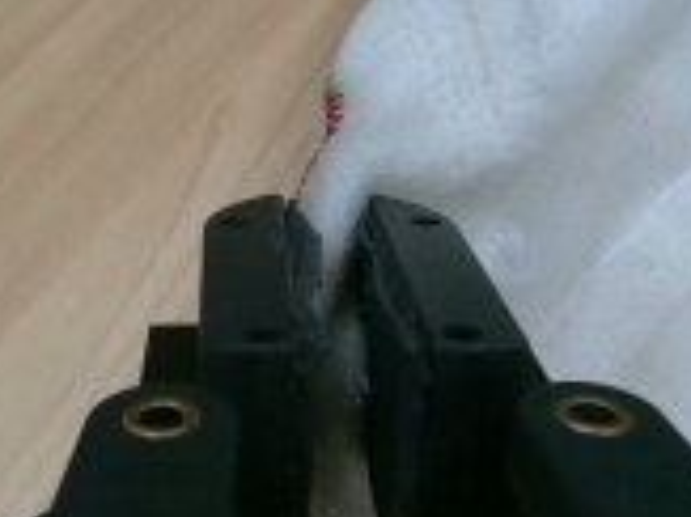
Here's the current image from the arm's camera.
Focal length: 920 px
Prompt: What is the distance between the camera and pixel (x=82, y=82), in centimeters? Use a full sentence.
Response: The scene depth at pixel (x=82, y=82) is 22.6 centimetres.

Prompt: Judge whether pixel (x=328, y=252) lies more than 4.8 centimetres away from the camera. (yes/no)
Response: Yes

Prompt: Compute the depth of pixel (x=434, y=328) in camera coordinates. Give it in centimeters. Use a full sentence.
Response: The camera is separated from pixel (x=434, y=328) by 8.2 centimetres.

